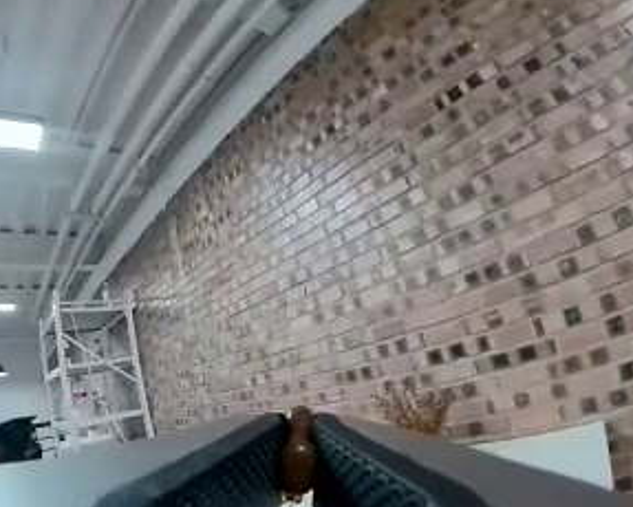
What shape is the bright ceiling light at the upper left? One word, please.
Rectangular
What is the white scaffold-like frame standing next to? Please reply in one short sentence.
The white frame is standing next to the brick wall.
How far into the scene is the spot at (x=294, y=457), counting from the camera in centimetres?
10 cm
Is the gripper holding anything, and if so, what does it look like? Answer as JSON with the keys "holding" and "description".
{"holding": true, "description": "a smooth brown object with a rounded end"}
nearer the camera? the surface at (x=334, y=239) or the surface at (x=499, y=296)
The surface at (x=499, y=296)
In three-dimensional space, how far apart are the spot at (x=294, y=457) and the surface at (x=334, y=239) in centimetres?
115 cm
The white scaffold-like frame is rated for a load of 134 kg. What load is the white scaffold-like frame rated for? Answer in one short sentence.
The white frame is rated for a load of 134 kg.
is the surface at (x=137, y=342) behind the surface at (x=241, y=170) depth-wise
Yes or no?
Yes
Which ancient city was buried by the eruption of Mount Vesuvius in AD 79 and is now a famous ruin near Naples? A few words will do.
The Roman city of Pompeii
